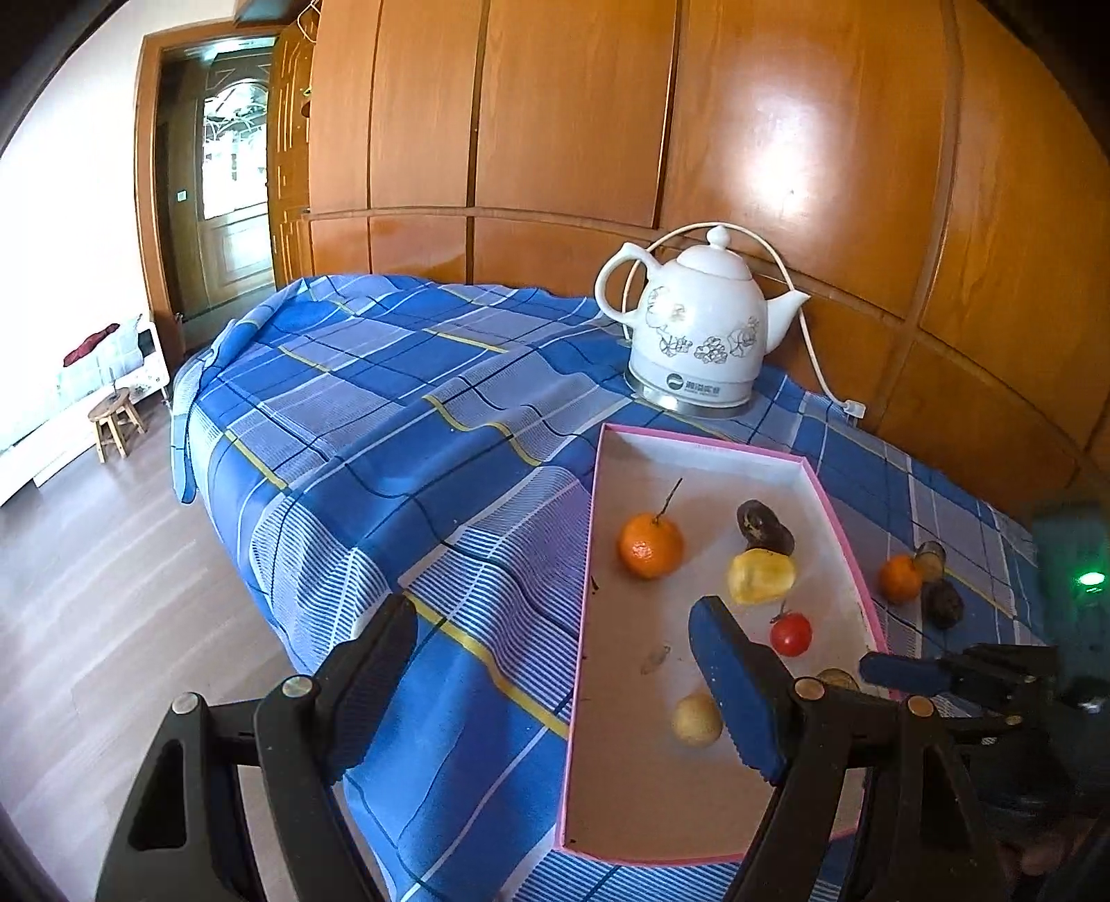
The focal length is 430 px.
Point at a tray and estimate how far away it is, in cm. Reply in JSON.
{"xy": [642, 796], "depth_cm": 15.7}
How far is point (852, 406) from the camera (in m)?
0.464
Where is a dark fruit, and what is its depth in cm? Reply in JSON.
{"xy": [757, 521], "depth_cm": 25.9}
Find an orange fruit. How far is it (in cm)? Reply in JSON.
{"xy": [649, 543], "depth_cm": 24.4}
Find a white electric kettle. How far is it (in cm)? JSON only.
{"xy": [703, 320], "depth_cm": 37.7}
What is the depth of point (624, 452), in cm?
35.0
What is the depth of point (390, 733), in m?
0.181
